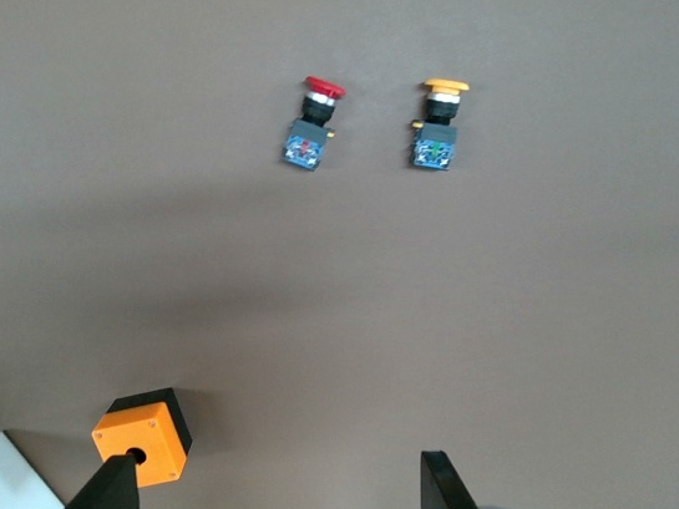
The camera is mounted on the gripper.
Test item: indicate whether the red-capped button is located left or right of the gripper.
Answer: Going by the photo, right.
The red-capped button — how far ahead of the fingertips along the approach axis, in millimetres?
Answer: The red-capped button is 279 mm ahead.
